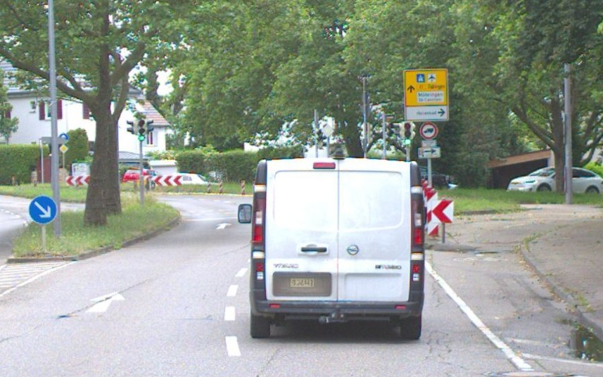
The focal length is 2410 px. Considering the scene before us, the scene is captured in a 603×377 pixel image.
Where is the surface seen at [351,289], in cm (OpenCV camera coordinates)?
(51, 102, 2446)

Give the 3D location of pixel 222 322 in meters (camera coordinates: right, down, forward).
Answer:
(-0.93, 1.58, 28.49)

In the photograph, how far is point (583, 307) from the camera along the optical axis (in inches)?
1262

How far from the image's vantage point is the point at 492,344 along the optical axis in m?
25.1

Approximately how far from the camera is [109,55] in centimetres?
6369

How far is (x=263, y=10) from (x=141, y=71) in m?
3.98

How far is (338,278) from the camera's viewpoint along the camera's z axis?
24.6 metres

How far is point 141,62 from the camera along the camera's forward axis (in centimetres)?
6456

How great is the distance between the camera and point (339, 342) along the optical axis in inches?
996

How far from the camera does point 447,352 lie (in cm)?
2394

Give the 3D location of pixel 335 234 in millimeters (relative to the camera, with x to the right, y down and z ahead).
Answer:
(349, 464, 24611)

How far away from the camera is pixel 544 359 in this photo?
75.1 feet

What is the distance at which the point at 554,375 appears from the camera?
69.4 feet
